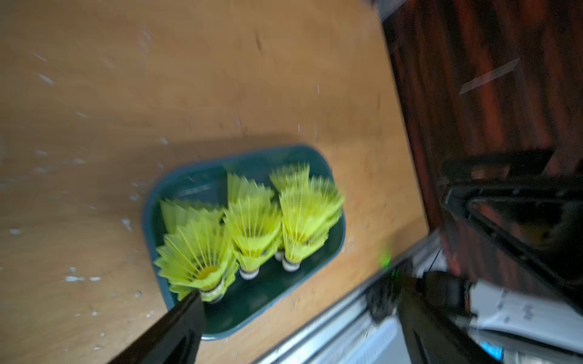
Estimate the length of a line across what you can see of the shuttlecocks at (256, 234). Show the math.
Physical span ≈ 5.5 cm
Endpoints: (233, 242), (280, 227)
Span in the image = √((280 − 233)² + (242 − 227)²) = 49 px
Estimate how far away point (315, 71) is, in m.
0.45
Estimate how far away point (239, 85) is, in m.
0.34
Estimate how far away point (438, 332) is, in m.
0.07
